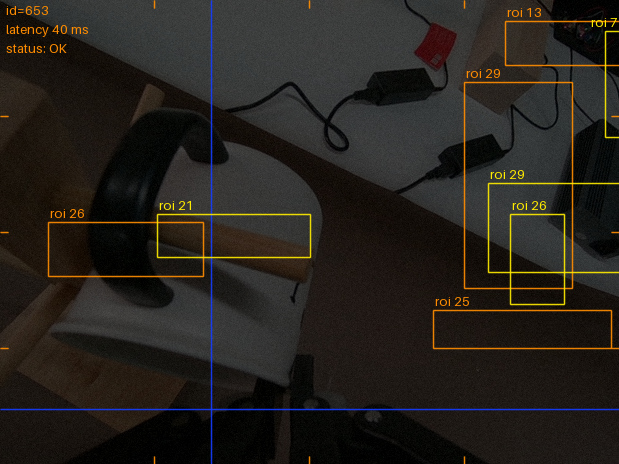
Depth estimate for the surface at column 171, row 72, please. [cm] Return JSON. {"result_cm": 51.0}
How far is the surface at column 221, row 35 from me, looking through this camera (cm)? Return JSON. {"result_cm": 55.6}
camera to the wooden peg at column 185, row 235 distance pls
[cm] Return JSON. {"result_cm": 9.4}
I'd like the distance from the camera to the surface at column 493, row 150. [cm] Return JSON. {"result_cm": 61.5}
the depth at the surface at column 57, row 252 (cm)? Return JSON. {"result_cm": 11.2}
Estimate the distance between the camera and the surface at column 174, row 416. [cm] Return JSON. {"result_cm": 10.9}
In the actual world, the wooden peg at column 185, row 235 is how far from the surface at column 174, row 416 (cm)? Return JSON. {"result_cm": 5.6}
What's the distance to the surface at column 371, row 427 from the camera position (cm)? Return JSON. {"result_cm": 10.4}
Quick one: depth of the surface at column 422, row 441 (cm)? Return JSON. {"result_cm": 9.8}
